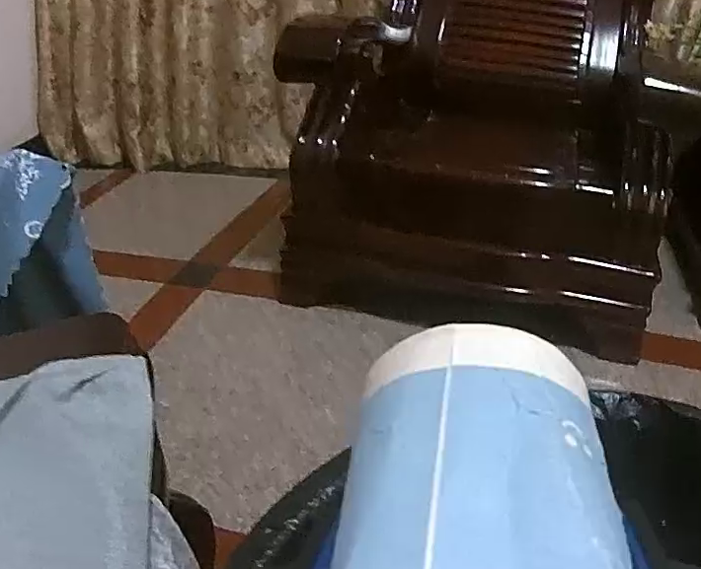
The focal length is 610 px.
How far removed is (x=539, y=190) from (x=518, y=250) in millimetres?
132

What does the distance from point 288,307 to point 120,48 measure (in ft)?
4.662

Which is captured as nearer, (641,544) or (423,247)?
(641,544)

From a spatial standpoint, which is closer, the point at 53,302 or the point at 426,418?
the point at 426,418

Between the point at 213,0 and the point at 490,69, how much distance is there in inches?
41.19

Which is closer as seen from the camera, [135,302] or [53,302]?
[53,302]

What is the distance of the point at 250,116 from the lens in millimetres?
2138

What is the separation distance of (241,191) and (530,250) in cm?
114.7

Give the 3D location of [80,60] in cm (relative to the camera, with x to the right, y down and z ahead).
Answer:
(-111.8, -91.3, 216.9)

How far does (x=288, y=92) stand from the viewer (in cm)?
206.1

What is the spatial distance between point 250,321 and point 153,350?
22.7 cm

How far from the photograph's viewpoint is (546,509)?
0.083 metres

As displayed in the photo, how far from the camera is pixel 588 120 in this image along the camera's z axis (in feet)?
4.969

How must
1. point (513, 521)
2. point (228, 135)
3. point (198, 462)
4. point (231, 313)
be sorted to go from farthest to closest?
point (228, 135), point (231, 313), point (198, 462), point (513, 521)

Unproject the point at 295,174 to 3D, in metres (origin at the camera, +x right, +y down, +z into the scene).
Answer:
(-0.118, -0.230, 1.254)

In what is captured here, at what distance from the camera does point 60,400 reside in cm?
34.9

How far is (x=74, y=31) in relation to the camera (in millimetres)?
2122

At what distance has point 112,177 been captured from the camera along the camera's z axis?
223.8 centimetres

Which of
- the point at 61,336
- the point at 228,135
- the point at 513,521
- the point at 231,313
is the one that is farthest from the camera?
the point at 228,135

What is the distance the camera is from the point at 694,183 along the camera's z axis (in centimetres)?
153.3

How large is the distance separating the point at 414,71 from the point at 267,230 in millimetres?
605

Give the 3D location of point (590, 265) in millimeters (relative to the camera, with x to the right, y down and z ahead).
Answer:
(463, -44, 1121)

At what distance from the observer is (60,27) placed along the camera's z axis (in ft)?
6.998
